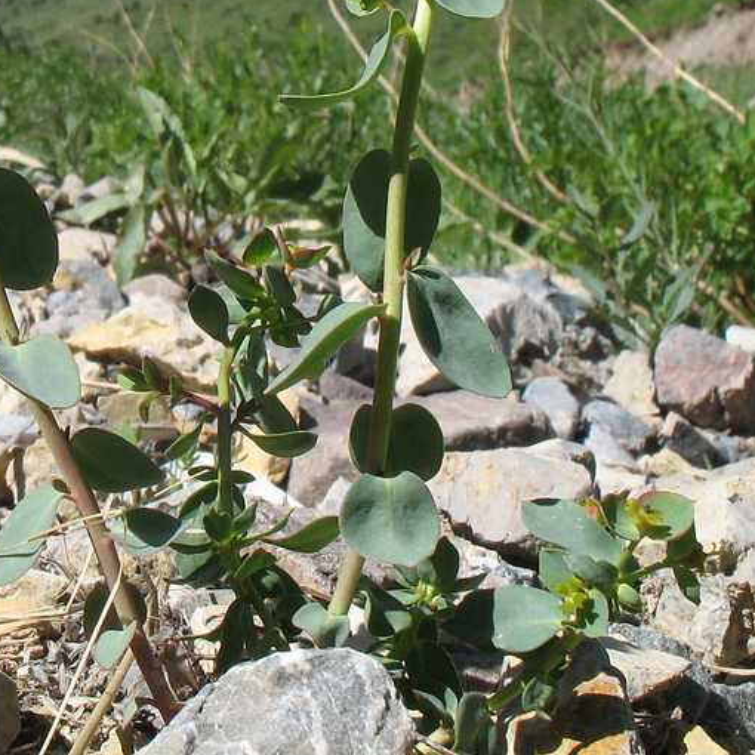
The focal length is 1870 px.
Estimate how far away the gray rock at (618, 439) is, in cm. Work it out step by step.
Edge pixels: (585, 434), (655, 434)
True size ~ 2.8 cm
Size in the image = 655 - 585 = 70 px
Distance from the camera = focal length * true size / size in the image = 1870 * 2.8 / 70 = 74.8 cm
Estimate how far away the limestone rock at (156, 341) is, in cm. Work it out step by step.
Edge pixels: (69, 337), (217, 383)
True size ~ 6.8 cm
Size in the image = sqrt((217 - 69)**2 + (383 - 337)**2) = 155 px
Distance from the camera = focal length * true size / size in the image = 1870 * 6.8 / 155 = 82.0 cm
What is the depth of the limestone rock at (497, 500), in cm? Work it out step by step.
Edge pixels: (430, 489), (596, 489)
True size ~ 5.5 cm
Size in the image = 596 - 430 = 166 px
Distance from the camera = focal length * true size / size in the image = 1870 * 5.5 / 166 = 62.0 cm
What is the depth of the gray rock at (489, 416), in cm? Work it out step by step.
Edge pixels: (408, 400), (552, 436)
True size ~ 5.6 cm
Size in the image = sqrt((552 - 408)**2 + (436 - 400)**2) = 148 px
Distance from the camera = focal length * true size / size in the image = 1870 * 5.6 / 148 = 70.8 cm
